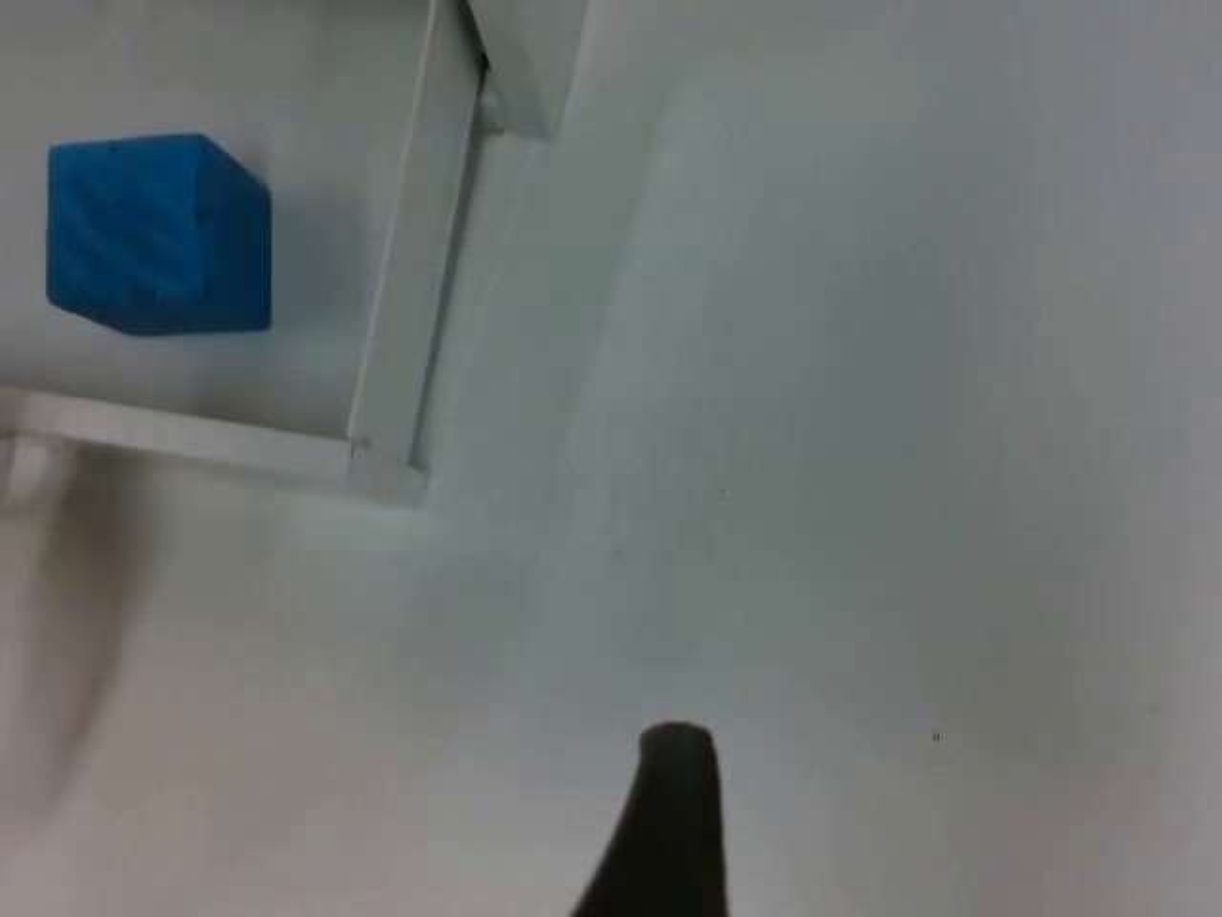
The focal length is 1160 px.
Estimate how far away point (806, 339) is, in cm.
39.2
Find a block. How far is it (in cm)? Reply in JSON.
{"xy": [155, 235], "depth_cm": 35.4}
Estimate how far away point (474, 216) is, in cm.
41.5
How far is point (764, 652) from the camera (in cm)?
36.7
